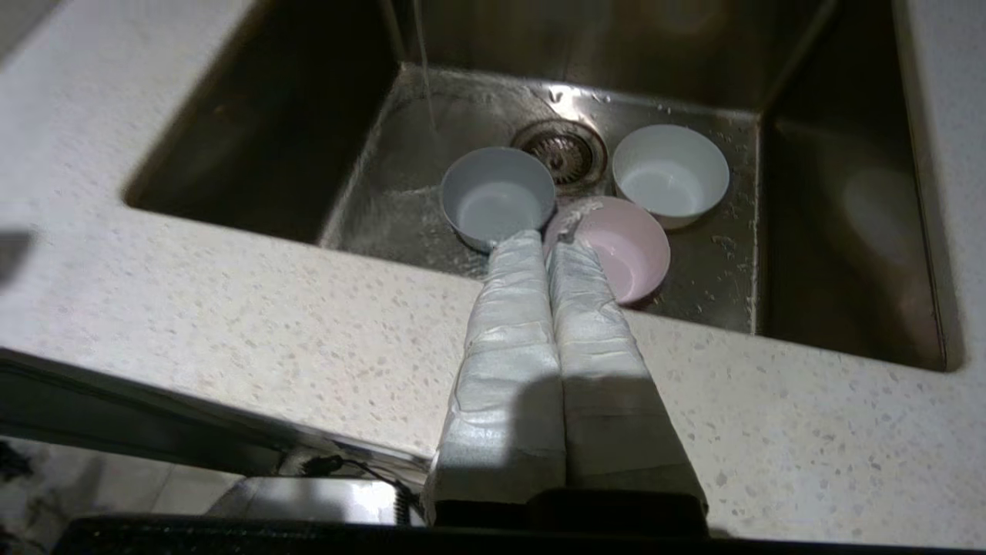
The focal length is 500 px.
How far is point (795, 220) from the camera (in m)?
0.458
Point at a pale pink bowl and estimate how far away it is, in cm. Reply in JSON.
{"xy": [621, 230], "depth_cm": 51.0}
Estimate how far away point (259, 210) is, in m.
0.448
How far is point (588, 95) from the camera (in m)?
0.617
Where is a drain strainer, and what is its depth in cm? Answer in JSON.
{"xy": [559, 141], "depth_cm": 59.2}
